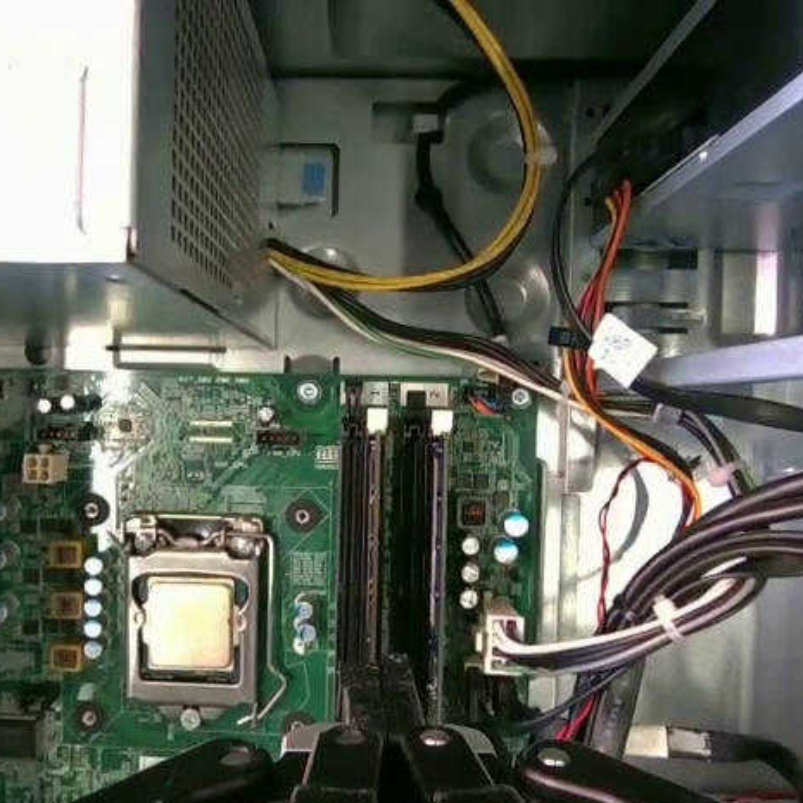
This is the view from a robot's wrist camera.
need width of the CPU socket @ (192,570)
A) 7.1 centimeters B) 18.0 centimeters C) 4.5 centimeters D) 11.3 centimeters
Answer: C
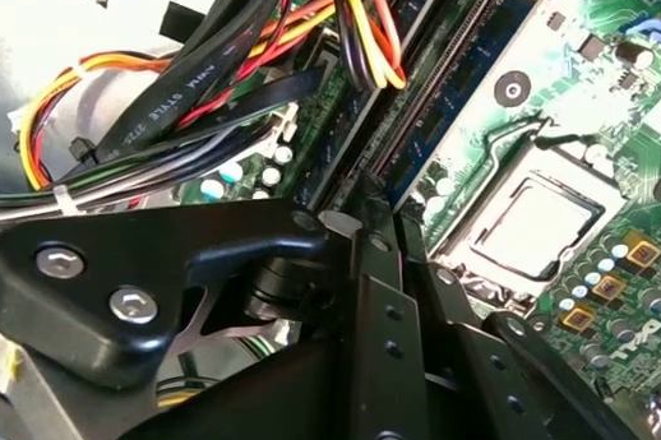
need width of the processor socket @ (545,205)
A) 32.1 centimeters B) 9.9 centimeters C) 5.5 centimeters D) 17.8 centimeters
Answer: C
